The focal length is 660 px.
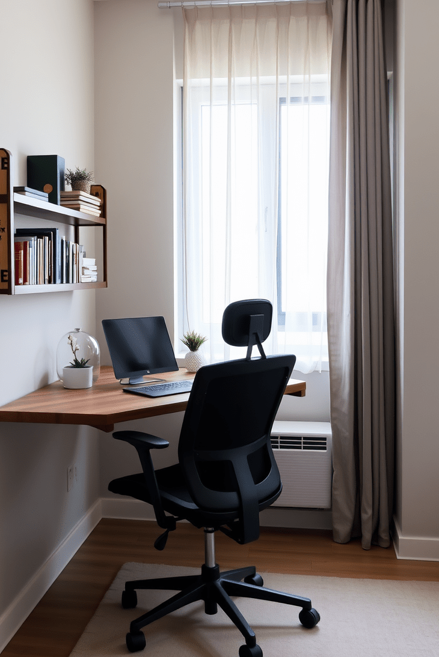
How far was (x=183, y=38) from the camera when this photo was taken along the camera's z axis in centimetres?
347

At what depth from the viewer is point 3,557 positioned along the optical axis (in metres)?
2.39

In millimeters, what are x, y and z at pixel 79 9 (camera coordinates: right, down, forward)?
(-691, -1581, 3238)

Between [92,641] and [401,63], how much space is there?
278cm

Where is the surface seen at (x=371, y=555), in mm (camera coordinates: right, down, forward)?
(720, 1077, 3204)

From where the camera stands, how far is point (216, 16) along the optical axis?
344 cm

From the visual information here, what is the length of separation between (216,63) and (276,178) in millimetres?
684

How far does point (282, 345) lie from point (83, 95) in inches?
64.5

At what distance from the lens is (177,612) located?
260cm

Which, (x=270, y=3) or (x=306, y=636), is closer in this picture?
(x=306, y=636)

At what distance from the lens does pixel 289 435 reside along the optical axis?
3.40m

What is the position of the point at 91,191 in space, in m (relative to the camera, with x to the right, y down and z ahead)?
(-0.63, -0.67, 3.21)

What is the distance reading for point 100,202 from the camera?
3128mm

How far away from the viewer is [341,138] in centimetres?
332

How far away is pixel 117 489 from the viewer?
8.09ft

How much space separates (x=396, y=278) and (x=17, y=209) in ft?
6.09

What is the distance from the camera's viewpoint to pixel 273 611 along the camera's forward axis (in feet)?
8.61

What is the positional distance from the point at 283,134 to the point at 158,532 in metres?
2.16

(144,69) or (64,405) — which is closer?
(64,405)

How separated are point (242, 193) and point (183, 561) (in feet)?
6.06
